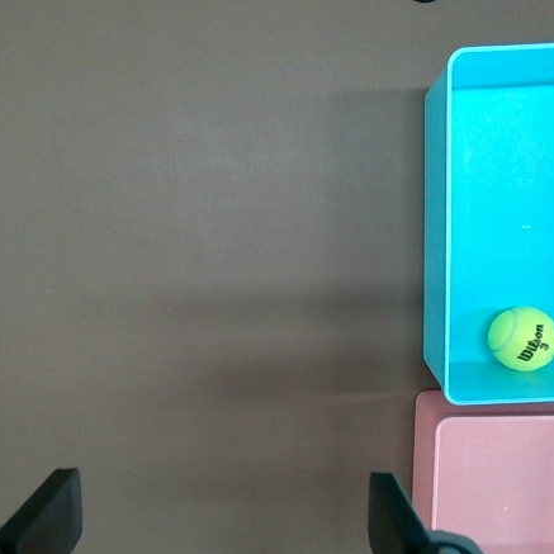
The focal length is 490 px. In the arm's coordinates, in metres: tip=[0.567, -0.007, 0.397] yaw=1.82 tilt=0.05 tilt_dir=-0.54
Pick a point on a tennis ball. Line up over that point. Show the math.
Tennis ball: at (522, 339)
Where the gripper would land: (260, 306)
Error right in the picture ≈ 0.270 m
Error up in the picture ≈ -0.027 m
Picture right, in the arm's axes = (cos(yaw), sin(yaw)) = (cos(1.82), sin(1.82)) = (-0.247, 0.969)
Picture up, in the arm's axes = (-sin(yaw), cos(yaw)) = (-0.969, -0.247)
Move = error right × picture right + error up × picture up = 0.270 × (-0.247, 0.969) + (-0.027) × (-0.969, -0.247) = (-0.041, 0.268) m
Target = tip + move = (0.567, -0.007) + (-0.041, 0.268) = (0.526, 0.261) m
Length of the move = √((-0.041)² + 0.268²) = 0.271 m
Lined up before the move (within 0.02 m)? 0.271 ≥ 0.02, so no
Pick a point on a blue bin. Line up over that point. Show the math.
Blue bin: at (436, 228)
Where the gripper would land: (260, 306)
Error right in the picture ≈ 0.175 m
Error up in the picture ≈ 0.086 m
Picture right, in the arm's axes = (cos(yaw), sin(yaw)) = (cos(1.82), sin(1.82)) = (-0.247, 0.969)
Picture up, in the arm's axes = (-sin(yaw), cos(yaw)) = (-0.969, -0.247)
Move = error right × picture right + error up × picture up = 0.175 × (-0.247, 0.969) + 0.086 × (-0.969, -0.247) = (-0.127, 0.148) m
Target = tip + move = (0.567, -0.007) + (-0.127, 0.148) = (0.440, 0.141) m
Length of the move = √((-0.127)² + 0.148²) = 0.195 m
Lined up before the move (within 0.02 m)? 0.195 ≥ 0.02, so no
